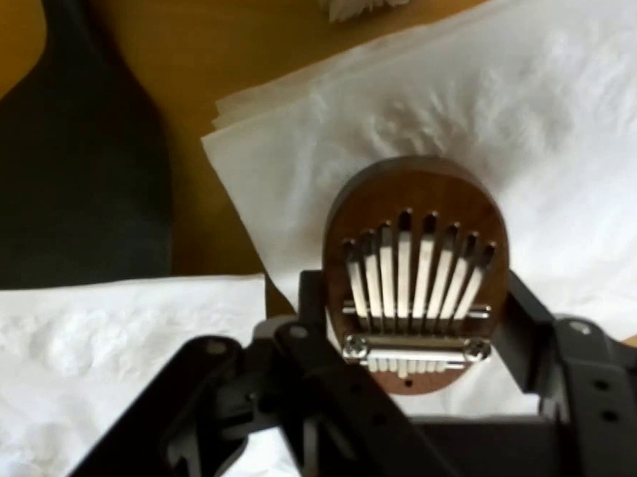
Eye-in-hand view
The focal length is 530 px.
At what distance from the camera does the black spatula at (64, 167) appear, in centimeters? It's 19.8cm away.
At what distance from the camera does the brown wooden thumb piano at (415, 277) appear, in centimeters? It's 14.6cm away.
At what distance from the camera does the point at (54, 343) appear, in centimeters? It's 17.5cm away.
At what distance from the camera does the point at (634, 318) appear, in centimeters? It's 19.0cm away.
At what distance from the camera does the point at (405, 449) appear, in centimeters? It's 7.9cm away.
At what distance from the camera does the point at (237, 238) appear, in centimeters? It's 22.5cm away.
